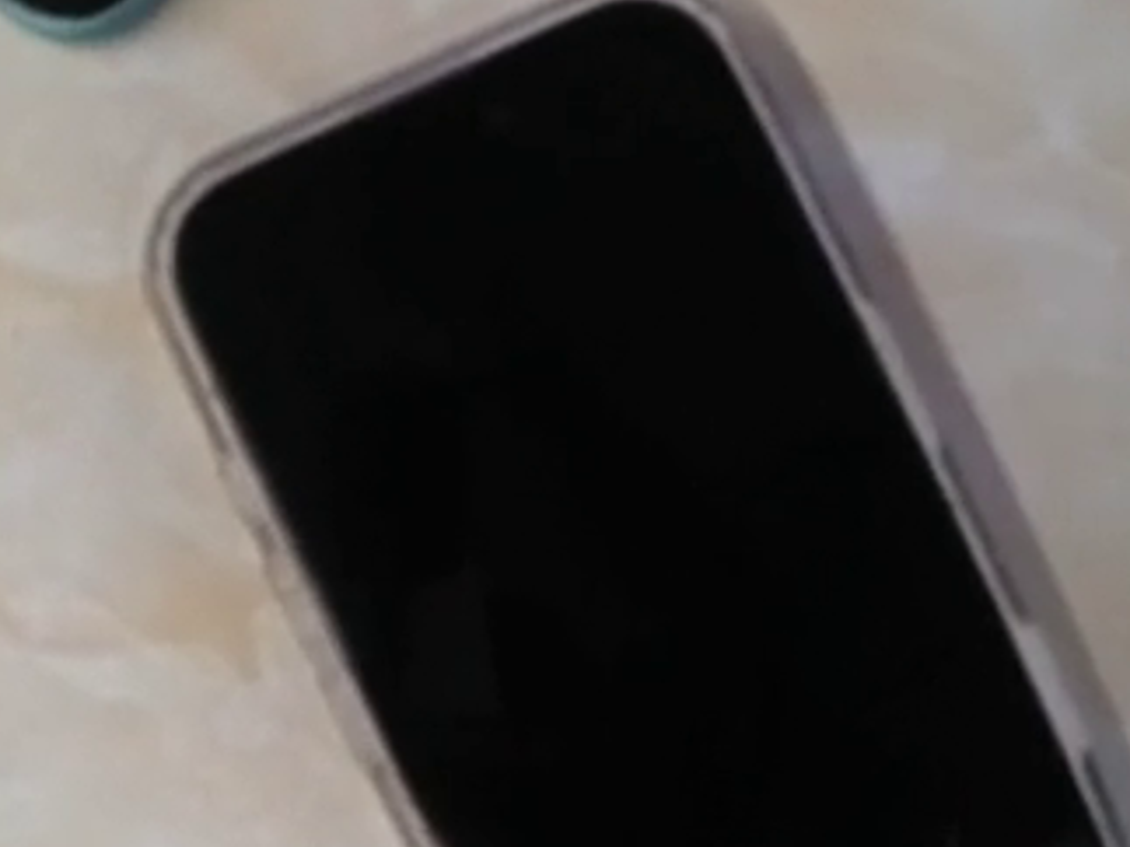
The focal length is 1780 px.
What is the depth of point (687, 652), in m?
0.196
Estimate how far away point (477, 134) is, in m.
0.203
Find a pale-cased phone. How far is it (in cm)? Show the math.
Location: (666, 530)
Opposite edges: (389, 755), (946, 501)
Span in the image = sqrt((946 - 389)^2 + (755 - 501)^2) = 612 px
True span ≈ 7.0 cm
Depth = focal length * true span / span in the image = 1780 * 7.0 / 612 = 20.4 cm
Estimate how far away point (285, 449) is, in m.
0.198
